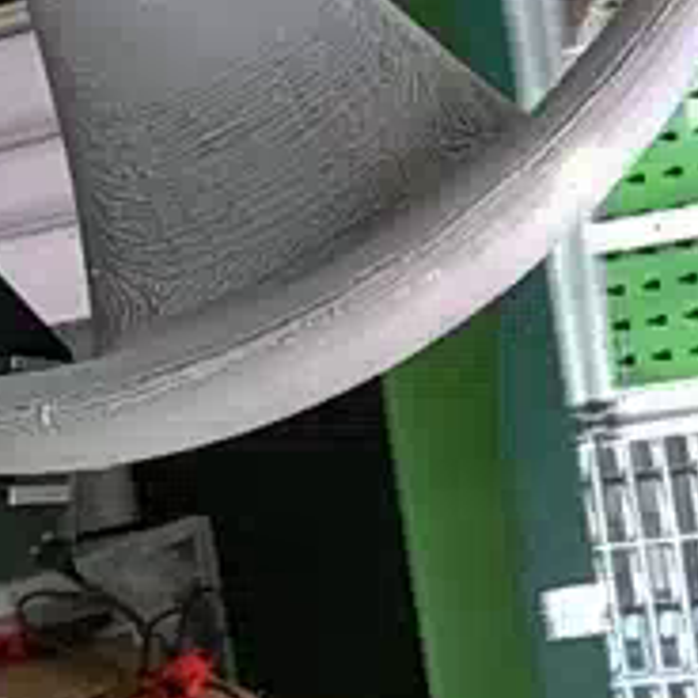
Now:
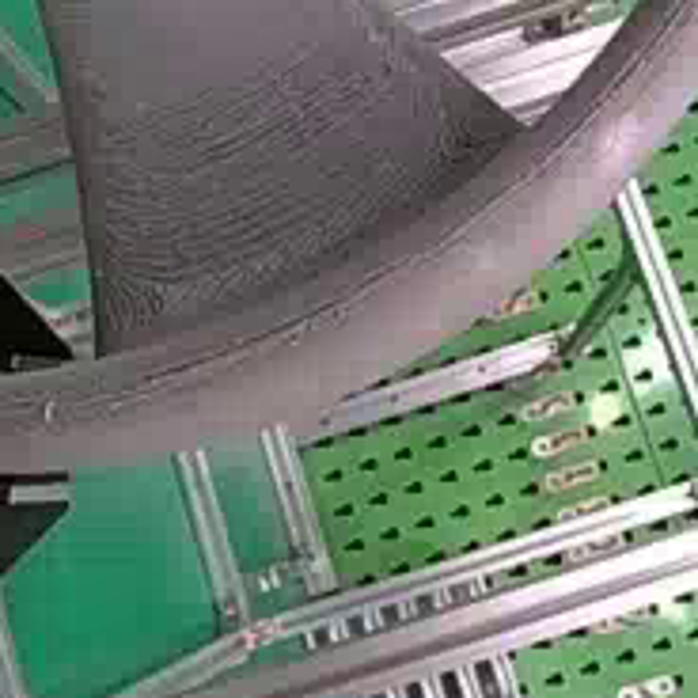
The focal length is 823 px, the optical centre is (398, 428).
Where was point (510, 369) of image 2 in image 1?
out of view
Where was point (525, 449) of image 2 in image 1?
out of view
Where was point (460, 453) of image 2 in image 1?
out of view
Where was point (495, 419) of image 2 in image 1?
out of view
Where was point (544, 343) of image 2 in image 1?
out of view
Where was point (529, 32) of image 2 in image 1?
out of view
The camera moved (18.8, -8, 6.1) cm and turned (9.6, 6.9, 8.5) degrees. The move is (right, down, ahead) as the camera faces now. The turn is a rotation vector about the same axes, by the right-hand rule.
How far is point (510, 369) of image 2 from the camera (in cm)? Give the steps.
Same point in image 1: out of view, so can't triangulate
Depth ≈ 110.7 cm
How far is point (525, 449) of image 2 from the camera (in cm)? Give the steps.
Same point in image 1: out of view, so can't triangulate
Depth ≈ 112.7 cm
